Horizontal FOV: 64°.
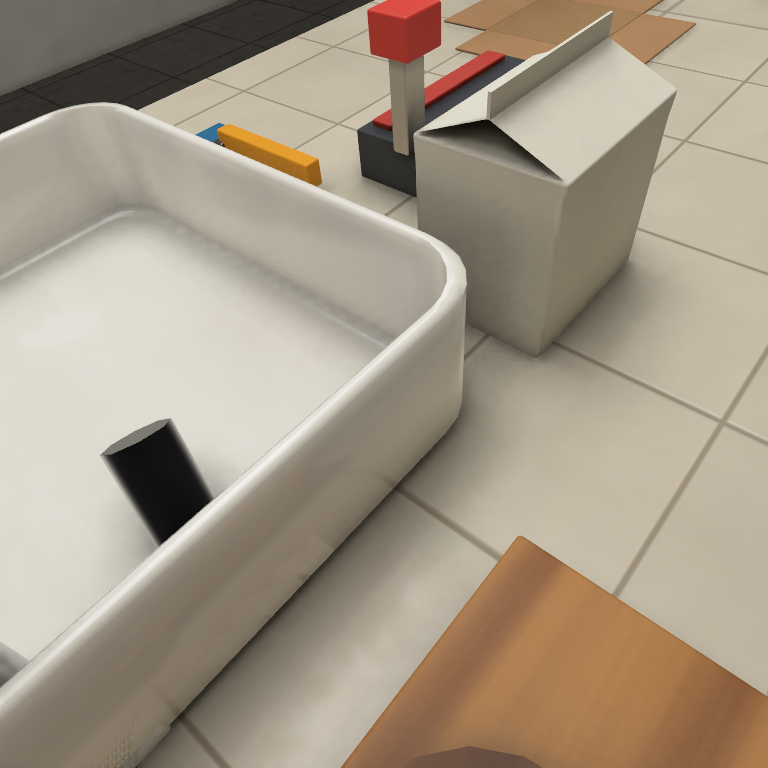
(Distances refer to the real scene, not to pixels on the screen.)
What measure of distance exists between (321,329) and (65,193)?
0.839 ft

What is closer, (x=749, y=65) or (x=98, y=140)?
(x=98, y=140)

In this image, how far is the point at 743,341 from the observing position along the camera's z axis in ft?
1.310

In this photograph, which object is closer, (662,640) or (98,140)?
(662,640)

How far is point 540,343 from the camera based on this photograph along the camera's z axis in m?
0.391

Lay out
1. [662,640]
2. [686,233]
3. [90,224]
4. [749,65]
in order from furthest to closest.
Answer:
[749,65] → [90,224] → [686,233] → [662,640]

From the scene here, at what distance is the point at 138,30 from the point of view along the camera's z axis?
3.397 m

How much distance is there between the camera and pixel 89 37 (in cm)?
322.5

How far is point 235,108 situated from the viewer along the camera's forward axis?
0.682 metres

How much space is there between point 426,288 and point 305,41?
61.0cm

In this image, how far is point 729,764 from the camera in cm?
19.3

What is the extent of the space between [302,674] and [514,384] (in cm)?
20.8

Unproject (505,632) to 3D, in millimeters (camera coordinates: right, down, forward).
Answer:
(44, 90, 225)

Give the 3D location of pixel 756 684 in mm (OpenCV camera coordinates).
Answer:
(161, 130, 266)

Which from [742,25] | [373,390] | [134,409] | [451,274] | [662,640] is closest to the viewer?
[662,640]

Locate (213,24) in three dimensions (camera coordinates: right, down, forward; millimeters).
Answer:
(-970, -2044, 3512)

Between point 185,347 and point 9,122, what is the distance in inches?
122.33

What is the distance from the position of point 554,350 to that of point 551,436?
0.071m

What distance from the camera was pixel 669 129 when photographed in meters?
0.586

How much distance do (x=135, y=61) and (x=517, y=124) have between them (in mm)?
3558

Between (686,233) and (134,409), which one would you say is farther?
(686,233)

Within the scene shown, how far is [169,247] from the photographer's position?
0.500m

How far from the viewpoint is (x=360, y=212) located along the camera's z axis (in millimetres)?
351
